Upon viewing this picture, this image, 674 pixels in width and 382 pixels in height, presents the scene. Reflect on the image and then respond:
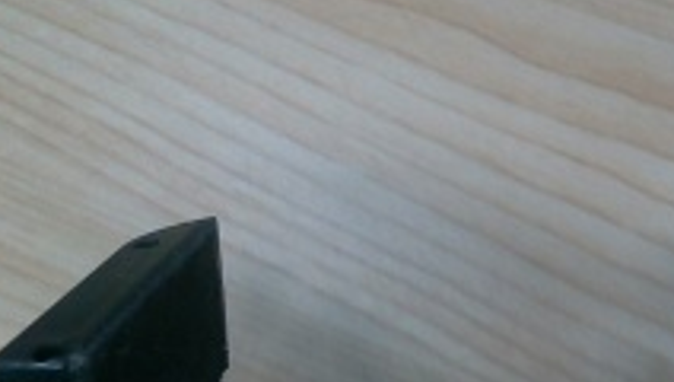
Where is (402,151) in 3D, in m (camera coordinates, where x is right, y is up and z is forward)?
(0.013, 0.008, 0.134)

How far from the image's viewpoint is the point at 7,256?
0.430ft

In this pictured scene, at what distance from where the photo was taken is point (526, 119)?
0.443ft

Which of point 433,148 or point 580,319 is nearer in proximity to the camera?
point 580,319

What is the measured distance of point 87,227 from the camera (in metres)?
0.133

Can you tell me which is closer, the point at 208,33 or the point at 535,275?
the point at 535,275

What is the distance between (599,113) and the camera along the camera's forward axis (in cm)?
13.4

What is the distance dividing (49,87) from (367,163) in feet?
0.228

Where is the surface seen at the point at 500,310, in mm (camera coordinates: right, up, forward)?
(28, -20, 114)

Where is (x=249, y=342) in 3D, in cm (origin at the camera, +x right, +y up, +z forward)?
(-1.4, -2.5, 11.7)

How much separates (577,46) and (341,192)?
0.061m

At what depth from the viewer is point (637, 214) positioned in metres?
0.121

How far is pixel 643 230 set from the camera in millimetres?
119

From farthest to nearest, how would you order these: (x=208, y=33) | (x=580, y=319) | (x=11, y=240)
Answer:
1. (x=208, y=33)
2. (x=11, y=240)
3. (x=580, y=319)

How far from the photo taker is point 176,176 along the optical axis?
0.137 metres

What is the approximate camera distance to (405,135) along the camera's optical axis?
0.136 meters

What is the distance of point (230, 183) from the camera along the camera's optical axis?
0.442ft

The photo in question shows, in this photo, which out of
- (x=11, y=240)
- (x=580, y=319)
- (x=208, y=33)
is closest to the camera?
(x=580, y=319)

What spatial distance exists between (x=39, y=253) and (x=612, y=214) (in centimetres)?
10.4

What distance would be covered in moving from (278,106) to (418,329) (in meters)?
0.056

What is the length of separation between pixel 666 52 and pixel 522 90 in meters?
0.033

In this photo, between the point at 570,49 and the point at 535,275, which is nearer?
the point at 535,275
